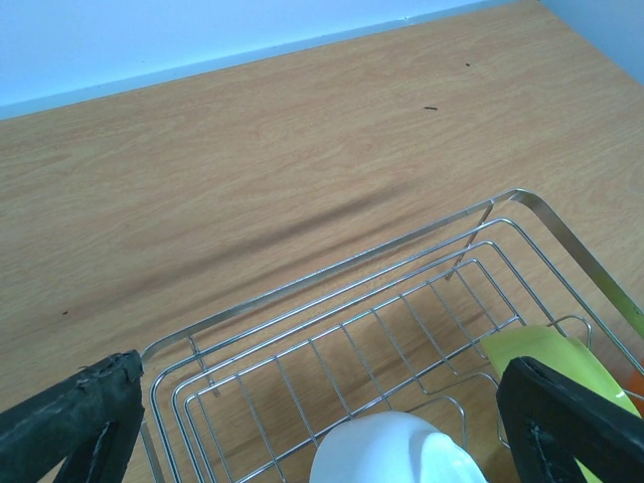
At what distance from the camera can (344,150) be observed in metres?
0.444

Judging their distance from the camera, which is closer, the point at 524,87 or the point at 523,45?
the point at 524,87

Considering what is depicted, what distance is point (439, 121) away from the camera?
495mm

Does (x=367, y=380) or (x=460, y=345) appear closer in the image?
(x=367, y=380)

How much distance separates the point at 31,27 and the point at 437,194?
43.6 centimetres

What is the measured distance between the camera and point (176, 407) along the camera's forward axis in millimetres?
290

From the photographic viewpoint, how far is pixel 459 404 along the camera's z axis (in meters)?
0.323

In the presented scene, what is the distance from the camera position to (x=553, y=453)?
0.258 feet

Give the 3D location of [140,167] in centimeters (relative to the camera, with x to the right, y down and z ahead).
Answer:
(-17.7, -7.0, 38.9)

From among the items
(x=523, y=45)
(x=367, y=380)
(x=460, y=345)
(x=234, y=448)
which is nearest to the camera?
(x=234, y=448)

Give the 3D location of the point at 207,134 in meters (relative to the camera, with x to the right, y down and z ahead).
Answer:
(-0.120, -0.112, 0.424)

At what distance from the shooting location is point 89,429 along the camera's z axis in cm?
7.4

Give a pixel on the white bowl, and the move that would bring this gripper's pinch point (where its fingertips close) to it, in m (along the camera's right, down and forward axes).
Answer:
(397,453), offset (0.039, 0.072, 0.098)

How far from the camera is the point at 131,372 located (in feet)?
0.291

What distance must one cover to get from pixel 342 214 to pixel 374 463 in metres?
0.249

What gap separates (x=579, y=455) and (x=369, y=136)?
425mm

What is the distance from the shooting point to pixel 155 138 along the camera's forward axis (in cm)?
40.9

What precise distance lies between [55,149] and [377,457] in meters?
0.396
